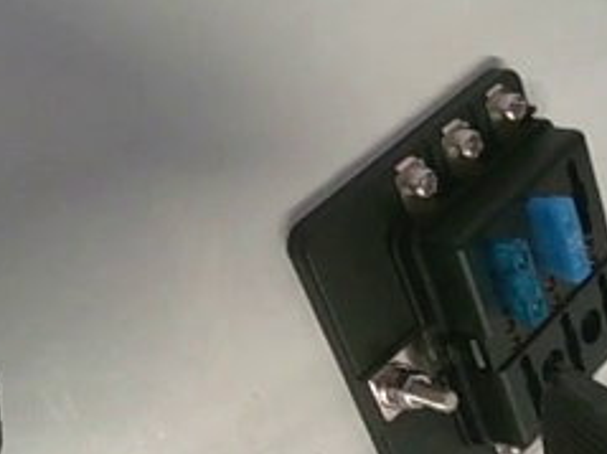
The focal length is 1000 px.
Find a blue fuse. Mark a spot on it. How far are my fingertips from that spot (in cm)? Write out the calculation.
Where the fingertips would meet: pixel (227, 382), depth: about 15.0 cm
Blue fuse: pixel (554, 219), depth: about 20.0 cm
Ahead = object depth - fingertip depth = 20.0 - 15.0 = 5.0 cm
Right of the fingertips: about 6.4 cm
Down from the fingertips: about -2.7 cm
Distance = sqrt(ahead^2 + right^2 + down^2) = sqrt(5.0^2 + 6.4^2 + (-2.7)^2) = 8.6 cm
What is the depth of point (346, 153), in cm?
19.7
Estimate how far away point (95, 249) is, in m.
0.166
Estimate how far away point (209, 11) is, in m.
0.172
